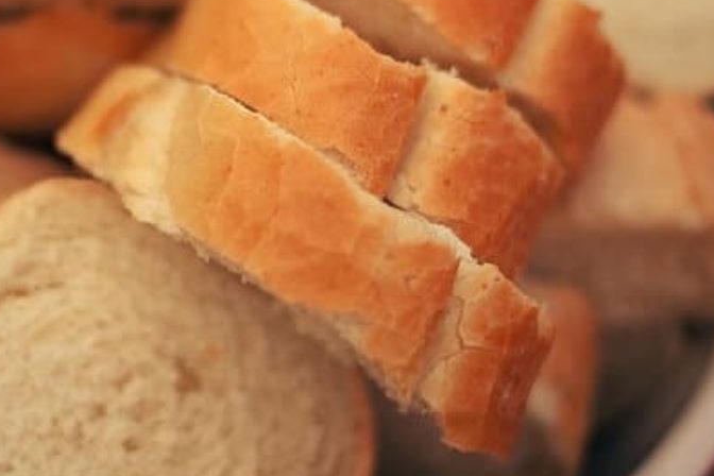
**Question:** Which would the camera see as farther away: the surface at (628, 313) or the bread slice at pixel (319, 250)?
**Answer:** the surface at (628, 313)

**Question:** Estimate how far the bread slice at pixel (319, 250) lies from the surface at (628, 313) in the physical scene. In inches, please.
**Answer:** around 3.6 inches

**Question:** Work out how far the surface at (511, 152) is from the camera's viewpoint. In inches, please.
**Answer:** around 11.2 inches

**Question:** Let me know whether the surface at (443, 156) is farther from the camera than 5 inches.
**Answer:** yes

**Question:** How far back from the lens is the surface at (153, 277), in inches?
**Answer:** around 11.6 inches

**Question:** For the log: distance between the surface at (153, 277) and the surface at (511, 152), in inches?
**Answer:** around 2.1 inches

